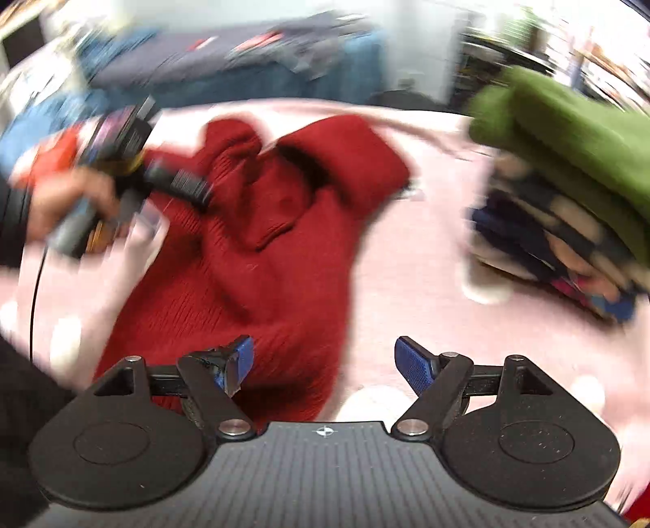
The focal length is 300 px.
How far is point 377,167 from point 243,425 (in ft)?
1.199

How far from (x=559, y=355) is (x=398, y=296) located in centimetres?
19.1

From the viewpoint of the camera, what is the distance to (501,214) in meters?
0.253

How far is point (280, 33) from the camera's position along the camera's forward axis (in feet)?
2.692

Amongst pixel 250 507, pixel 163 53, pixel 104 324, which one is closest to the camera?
pixel 250 507

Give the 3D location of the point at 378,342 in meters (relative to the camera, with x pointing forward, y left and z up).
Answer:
(0.287, -0.051, -0.074)

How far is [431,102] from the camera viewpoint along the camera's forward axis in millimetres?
1100

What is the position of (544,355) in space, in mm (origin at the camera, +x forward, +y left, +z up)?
(238, -220, -89)

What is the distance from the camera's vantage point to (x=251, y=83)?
899mm

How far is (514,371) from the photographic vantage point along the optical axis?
7.5cm

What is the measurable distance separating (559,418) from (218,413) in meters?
0.080

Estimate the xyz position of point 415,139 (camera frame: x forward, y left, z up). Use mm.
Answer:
(476, -155, 215)

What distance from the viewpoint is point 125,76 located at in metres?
1.060

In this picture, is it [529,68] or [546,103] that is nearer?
[546,103]

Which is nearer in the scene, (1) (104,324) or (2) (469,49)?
(1) (104,324)

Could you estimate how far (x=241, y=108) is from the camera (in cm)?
62.5

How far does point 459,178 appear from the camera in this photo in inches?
16.03

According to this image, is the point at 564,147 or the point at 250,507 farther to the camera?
the point at 564,147

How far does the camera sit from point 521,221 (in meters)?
0.236

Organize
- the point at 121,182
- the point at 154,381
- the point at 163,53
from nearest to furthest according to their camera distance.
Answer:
the point at 154,381 → the point at 121,182 → the point at 163,53

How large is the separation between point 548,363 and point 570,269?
0.312 ft

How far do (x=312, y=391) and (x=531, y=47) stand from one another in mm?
1144

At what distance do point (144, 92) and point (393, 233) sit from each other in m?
1.408
